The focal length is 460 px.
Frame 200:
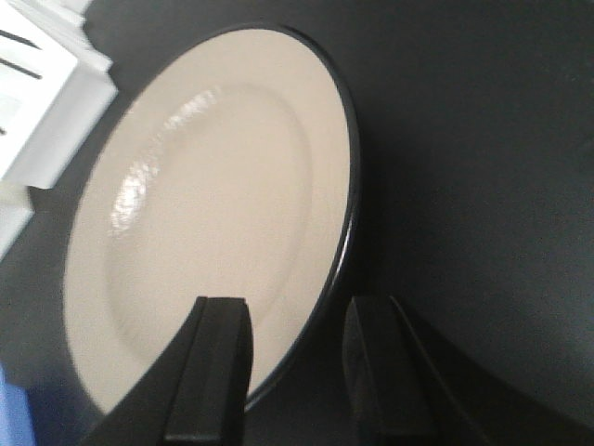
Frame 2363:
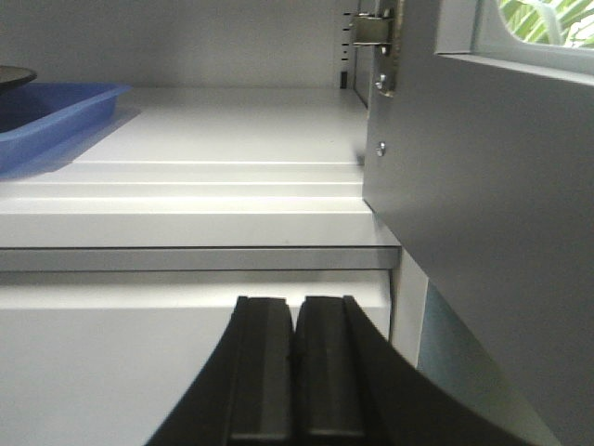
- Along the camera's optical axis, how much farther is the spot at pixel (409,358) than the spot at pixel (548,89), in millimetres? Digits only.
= 179
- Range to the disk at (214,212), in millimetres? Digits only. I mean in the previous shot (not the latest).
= 267
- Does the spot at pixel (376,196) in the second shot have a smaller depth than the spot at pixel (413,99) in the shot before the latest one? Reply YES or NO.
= NO
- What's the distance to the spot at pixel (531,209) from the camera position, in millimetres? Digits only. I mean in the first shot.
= 190
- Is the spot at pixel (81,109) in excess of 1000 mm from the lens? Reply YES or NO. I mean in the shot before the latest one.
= NO
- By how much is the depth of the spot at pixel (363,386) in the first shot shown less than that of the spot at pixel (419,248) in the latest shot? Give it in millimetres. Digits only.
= 142
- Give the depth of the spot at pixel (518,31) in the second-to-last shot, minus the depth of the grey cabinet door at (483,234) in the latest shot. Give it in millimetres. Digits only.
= 38
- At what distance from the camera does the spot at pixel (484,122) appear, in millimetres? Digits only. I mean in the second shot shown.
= 174
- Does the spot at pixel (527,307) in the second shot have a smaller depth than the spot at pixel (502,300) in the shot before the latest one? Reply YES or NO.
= YES
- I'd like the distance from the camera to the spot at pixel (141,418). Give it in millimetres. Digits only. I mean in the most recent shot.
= 333
